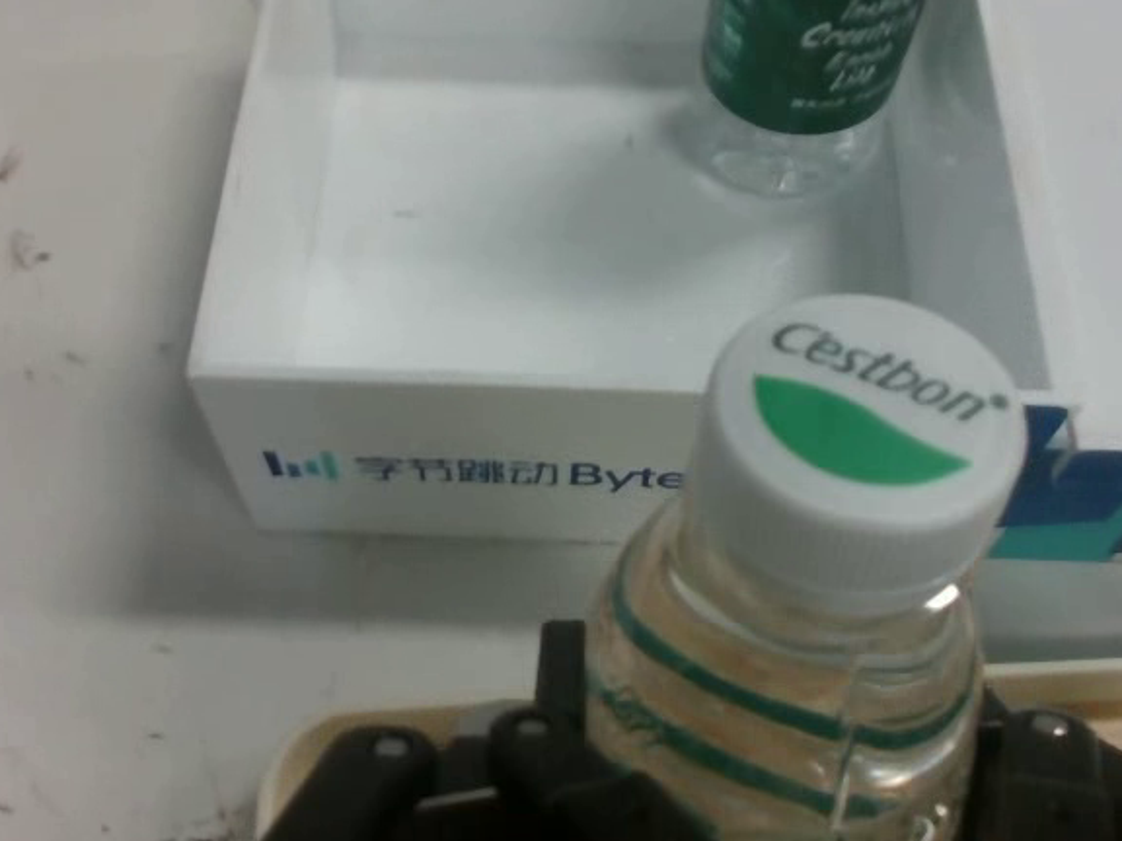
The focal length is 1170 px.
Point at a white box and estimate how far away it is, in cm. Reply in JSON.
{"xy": [480, 283], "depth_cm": 36.4}
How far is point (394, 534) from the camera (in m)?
0.32
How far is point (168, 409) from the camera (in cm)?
34.1
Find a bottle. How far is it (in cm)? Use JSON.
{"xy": [799, 73], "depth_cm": 33.2}
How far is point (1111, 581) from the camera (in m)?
0.32
